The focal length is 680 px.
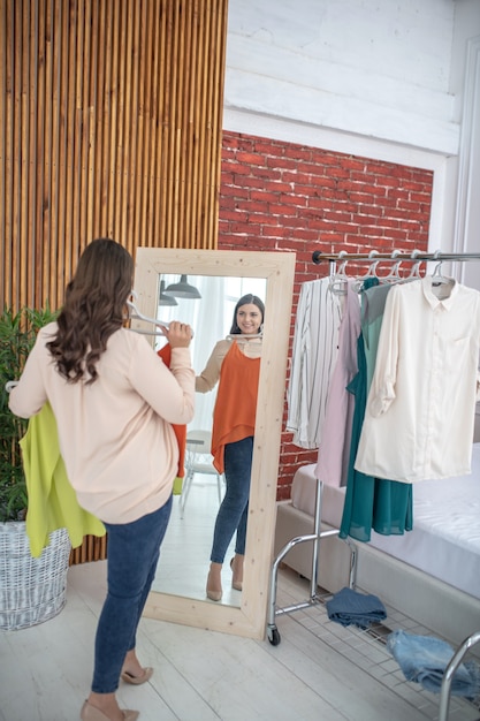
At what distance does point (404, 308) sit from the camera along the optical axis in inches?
98.0

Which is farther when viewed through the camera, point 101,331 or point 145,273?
point 145,273

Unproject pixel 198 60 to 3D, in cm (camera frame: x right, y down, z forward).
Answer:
(-22, -162, 367)

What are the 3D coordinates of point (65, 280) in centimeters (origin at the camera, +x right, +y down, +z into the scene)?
(-89, -41, 345)

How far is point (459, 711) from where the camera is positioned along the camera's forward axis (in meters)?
2.50

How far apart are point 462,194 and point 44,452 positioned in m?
3.73

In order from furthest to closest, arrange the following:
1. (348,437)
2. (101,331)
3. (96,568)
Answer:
(96,568), (348,437), (101,331)

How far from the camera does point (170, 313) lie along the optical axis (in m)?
3.07

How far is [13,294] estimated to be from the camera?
10.9 feet

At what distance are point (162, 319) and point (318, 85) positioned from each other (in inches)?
87.8

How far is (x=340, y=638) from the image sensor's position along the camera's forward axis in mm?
2965

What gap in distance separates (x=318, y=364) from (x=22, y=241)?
1.55 metres

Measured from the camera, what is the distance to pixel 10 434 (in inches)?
116

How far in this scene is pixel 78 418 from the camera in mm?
2031

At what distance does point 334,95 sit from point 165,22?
1.32m

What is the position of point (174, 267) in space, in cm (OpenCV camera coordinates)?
(-30, -42, 306)

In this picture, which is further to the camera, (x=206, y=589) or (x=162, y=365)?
(x=206, y=589)

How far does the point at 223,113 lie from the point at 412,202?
166 centimetres

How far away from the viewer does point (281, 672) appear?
8.76 ft

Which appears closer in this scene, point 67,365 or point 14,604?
point 67,365

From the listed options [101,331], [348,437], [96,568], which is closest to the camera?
[101,331]

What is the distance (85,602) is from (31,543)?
0.82 m

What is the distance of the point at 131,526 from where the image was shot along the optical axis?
2074mm
